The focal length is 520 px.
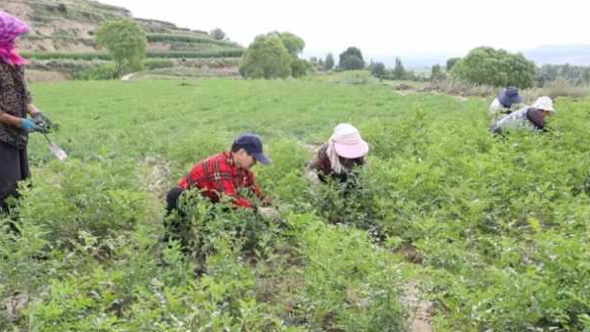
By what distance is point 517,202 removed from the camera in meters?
4.35

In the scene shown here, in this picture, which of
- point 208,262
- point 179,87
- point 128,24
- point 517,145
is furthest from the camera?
point 128,24

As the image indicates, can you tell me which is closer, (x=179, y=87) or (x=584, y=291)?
(x=584, y=291)

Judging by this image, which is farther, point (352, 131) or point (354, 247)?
point (352, 131)

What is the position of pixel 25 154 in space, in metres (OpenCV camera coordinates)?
(-2.51, -0.11, 4.82)

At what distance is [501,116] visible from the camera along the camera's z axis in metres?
8.85

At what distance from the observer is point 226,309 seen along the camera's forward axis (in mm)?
3334

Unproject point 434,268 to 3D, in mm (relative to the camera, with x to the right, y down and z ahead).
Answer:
(933, 685, 3512)

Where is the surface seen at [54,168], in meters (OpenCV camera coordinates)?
(-2.40, 0.03, 5.19)

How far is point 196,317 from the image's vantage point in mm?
2843

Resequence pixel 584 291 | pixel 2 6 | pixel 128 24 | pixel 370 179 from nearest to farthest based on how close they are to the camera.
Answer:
pixel 584 291 → pixel 370 179 → pixel 128 24 → pixel 2 6

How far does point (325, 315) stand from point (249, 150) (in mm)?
1469

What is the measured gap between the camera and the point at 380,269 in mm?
3021

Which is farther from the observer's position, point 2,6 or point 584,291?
point 2,6

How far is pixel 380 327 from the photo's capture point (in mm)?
2825

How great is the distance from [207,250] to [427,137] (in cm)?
413

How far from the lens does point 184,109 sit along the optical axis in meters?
17.1

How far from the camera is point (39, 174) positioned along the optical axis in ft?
15.5

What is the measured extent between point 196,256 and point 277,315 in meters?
1.12

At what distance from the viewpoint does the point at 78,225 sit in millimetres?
4405

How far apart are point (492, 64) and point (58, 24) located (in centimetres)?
6144

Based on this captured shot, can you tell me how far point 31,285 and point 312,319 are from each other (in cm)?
179

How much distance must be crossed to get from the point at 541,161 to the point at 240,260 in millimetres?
3397
